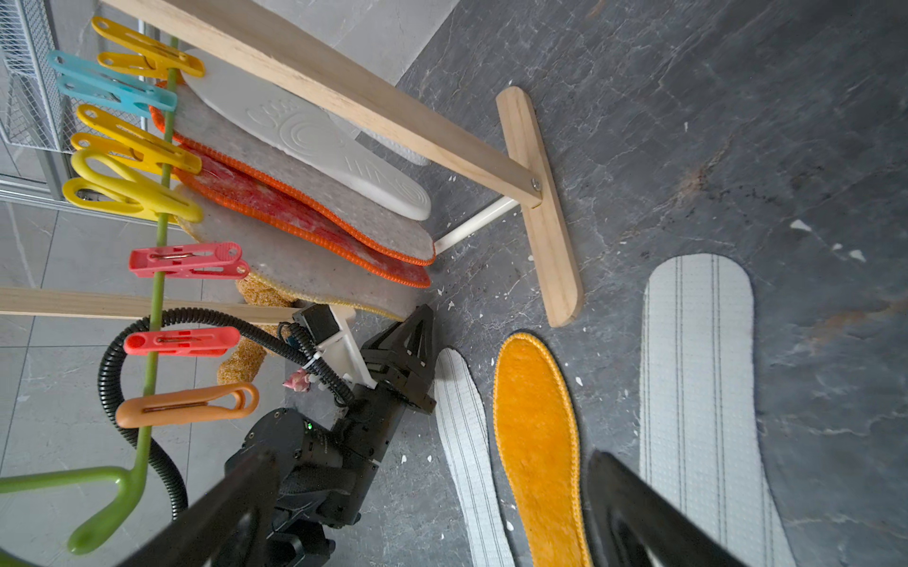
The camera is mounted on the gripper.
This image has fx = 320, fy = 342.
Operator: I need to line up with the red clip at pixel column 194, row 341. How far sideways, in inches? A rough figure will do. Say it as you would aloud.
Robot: Left: five inches
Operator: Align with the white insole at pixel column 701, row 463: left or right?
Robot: Right
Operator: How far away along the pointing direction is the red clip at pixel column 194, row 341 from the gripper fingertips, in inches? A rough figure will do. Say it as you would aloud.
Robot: Three inches
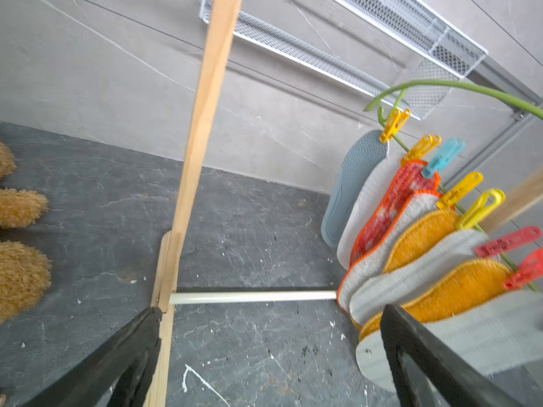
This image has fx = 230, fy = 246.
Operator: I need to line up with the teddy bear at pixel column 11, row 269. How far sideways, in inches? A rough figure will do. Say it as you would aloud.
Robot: Left: nine inches
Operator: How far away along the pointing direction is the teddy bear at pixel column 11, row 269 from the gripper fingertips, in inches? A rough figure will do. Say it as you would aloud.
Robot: Four inches
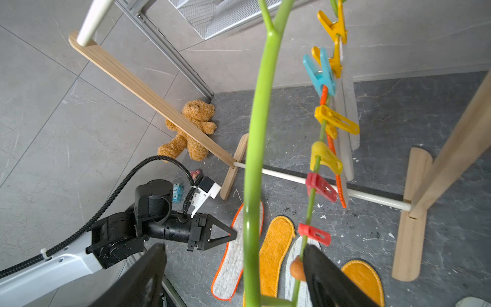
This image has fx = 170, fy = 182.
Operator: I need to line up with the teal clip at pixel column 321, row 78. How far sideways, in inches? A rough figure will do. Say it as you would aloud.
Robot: Right: four inches
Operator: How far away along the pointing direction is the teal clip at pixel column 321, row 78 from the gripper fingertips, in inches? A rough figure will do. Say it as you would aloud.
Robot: Six inches
